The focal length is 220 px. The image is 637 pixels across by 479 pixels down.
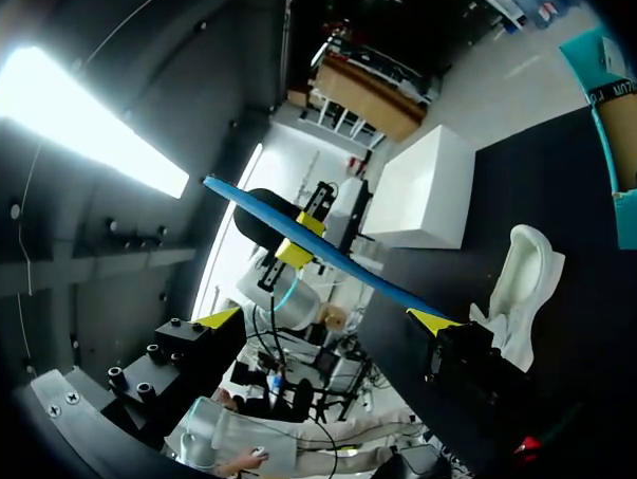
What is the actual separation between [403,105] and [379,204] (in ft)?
9.584

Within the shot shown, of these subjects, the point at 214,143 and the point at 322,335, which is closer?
the point at 322,335

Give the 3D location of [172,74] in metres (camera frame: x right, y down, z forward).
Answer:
(-1.946, -2.132, 1.853)

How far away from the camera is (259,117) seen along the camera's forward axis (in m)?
4.753

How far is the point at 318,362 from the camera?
191.0cm

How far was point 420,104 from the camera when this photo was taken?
2.785 metres

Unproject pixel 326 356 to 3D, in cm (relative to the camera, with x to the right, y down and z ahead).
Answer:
(7.1, 108.9, 187.7)

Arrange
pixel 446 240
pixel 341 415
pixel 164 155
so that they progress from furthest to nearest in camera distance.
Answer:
pixel 341 415, pixel 164 155, pixel 446 240

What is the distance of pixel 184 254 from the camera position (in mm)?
4056

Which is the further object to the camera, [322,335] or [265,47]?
[265,47]

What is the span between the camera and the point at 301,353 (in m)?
2.153

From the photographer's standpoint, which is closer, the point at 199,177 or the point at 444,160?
the point at 444,160

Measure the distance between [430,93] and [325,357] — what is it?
3593 mm

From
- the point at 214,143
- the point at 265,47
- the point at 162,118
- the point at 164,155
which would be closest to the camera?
the point at 164,155

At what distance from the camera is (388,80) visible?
261.4 centimetres

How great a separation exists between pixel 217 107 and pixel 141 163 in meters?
2.925

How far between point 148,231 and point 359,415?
3938mm

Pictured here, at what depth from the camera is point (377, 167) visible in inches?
162.56

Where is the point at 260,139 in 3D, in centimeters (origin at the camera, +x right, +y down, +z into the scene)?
(-139.4, -236.6, 481.2)

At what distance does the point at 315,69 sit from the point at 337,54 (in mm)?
1850

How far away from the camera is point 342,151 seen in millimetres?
5076

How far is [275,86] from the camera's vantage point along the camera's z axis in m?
3.982

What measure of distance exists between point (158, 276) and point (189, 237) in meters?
1.210
